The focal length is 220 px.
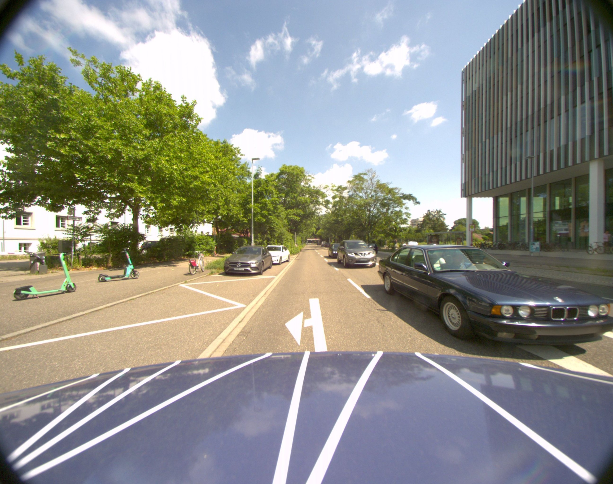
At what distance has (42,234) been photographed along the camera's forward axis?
20.5 meters

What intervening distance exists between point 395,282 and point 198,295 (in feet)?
19.6

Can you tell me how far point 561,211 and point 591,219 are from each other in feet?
25.0

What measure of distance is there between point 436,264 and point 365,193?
43.3 metres

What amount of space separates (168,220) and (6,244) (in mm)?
11805

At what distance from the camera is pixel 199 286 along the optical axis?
8.34m

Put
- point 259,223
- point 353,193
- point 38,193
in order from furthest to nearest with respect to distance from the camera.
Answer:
point 353,193 → point 259,223 → point 38,193

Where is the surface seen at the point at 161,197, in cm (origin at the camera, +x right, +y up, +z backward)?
(-721, 233, -1064)

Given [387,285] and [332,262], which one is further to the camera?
[332,262]

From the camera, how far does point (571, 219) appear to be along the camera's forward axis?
76.6 feet

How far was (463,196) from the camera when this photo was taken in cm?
3352

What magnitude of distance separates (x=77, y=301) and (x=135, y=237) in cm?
791

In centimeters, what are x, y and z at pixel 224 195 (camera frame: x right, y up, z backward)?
(-871, 508, -2242)

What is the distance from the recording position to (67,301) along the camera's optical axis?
581 centimetres

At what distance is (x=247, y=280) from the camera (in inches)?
382

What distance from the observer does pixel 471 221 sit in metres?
32.8

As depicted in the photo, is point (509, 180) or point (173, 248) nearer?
point (173, 248)

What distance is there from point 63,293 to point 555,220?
40.7 metres

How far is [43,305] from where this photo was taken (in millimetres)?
5409

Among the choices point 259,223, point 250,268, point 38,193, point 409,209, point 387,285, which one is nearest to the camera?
point 387,285

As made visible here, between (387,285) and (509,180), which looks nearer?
(387,285)

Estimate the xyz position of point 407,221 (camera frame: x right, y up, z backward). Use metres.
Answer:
(20.88, 4.76, -44.90)

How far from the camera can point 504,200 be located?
4054 centimetres
